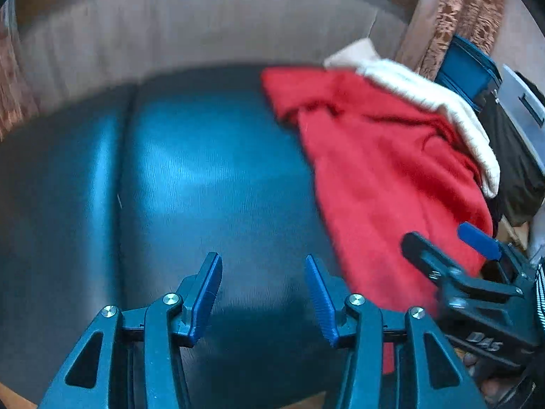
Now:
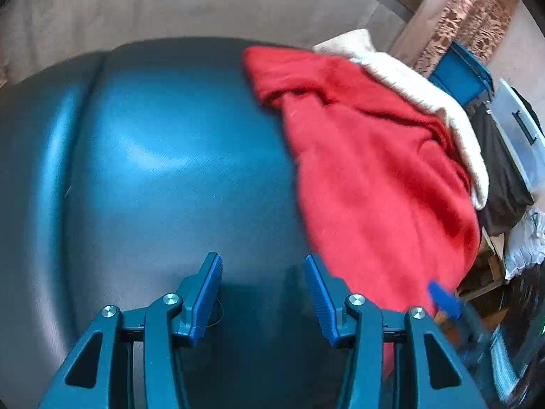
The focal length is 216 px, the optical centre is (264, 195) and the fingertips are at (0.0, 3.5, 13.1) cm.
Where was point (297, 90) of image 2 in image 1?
[310, 105]
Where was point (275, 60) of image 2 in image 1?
[288, 80]
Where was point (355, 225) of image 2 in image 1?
[367, 222]
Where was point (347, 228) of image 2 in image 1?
[360, 225]
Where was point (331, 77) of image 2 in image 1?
[339, 90]
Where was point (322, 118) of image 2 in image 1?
[333, 128]
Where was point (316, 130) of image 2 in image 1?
[328, 139]
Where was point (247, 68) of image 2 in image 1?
[265, 89]
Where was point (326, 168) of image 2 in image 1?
[338, 173]
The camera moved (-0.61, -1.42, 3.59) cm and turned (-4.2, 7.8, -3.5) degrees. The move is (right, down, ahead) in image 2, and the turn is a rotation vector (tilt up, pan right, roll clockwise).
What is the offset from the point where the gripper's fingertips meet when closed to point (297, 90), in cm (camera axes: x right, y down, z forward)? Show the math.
Match in image 1: (310, 105)
Lens distortion: too large to triangulate
Depth by eye ≈ 22.6 cm
Right of the camera ≈ 3.9 cm
Down from the camera ≈ -12.2 cm
From the fingertips = (right, down, depth) - fingertips = (3.9, -12.2, 22.6) - (0.0, 3.5, 13.1) = (3.9, -15.7, 9.5) cm
Between the fingers? no
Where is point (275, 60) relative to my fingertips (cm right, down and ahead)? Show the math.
Match in image 1: (288, 80)
Lens distortion: too large to triangulate
Depth by eye ≈ 25.4 cm
Right of the camera ≈ 1.5 cm
Down from the camera ≈ -18.6 cm
From the fingertips = (right, down, depth) - fingertips = (1.5, -18.6, 25.4) - (0.0, 3.5, 13.1) = (1.5, -22.1, 12.3) cm
Between the fingers? no
